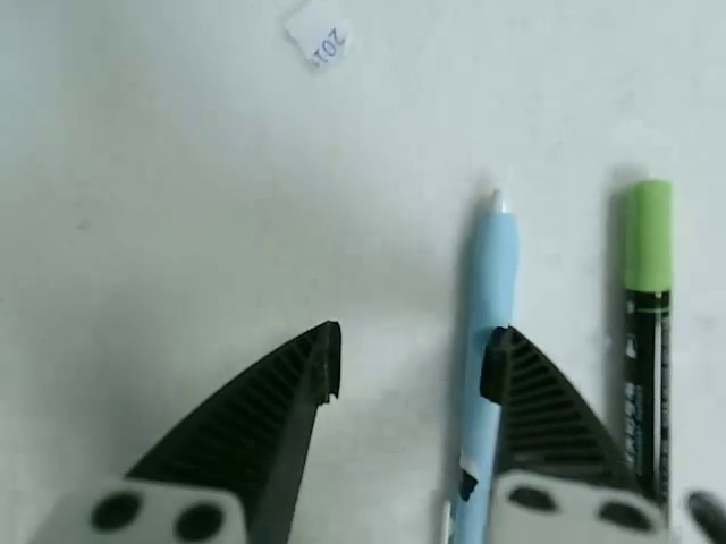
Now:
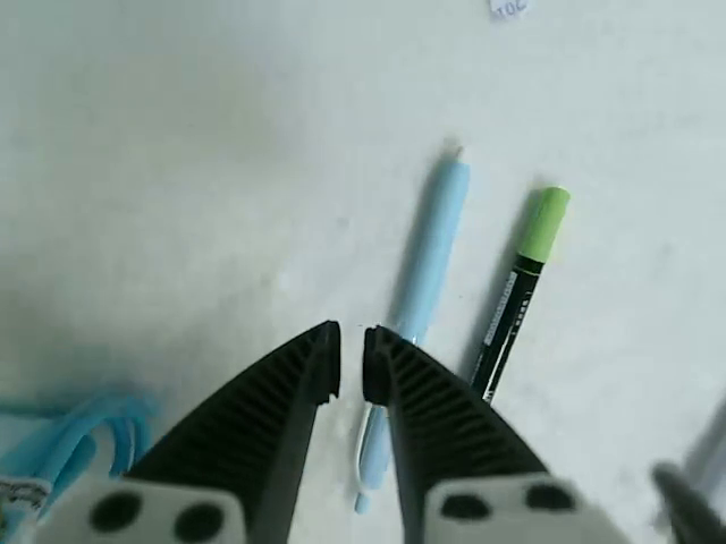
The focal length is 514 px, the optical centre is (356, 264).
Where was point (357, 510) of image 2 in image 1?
out of view
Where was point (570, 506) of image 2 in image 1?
on the gripper
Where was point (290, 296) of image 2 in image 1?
hidden
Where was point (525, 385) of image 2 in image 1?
hidden
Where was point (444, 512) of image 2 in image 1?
on the gripper
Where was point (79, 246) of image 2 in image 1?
out of view
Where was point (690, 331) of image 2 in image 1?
out of view
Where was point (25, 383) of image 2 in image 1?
out of view
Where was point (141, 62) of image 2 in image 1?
out of view
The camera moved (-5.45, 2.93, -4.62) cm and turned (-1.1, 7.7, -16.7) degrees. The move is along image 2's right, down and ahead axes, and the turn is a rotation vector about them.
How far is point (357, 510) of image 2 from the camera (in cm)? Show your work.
Match in image 1: out of view, so can't triangulate
Estimated depth ≈ 22.4 cm
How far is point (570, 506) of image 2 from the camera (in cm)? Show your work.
Match in image 1: it moves with the camera, so can't triangulate
Estimated depth ≈ 7.5 cm
